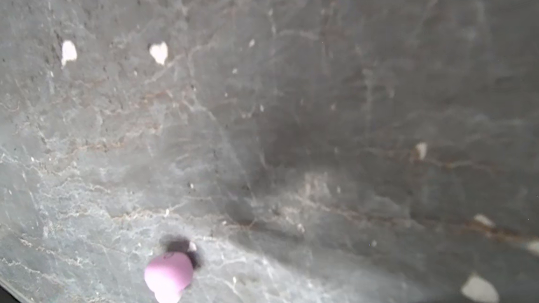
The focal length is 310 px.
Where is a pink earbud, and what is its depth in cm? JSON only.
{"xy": [171, 268], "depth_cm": 12.5}
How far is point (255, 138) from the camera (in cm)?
9.8
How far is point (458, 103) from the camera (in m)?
0.07
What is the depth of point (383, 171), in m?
0.08
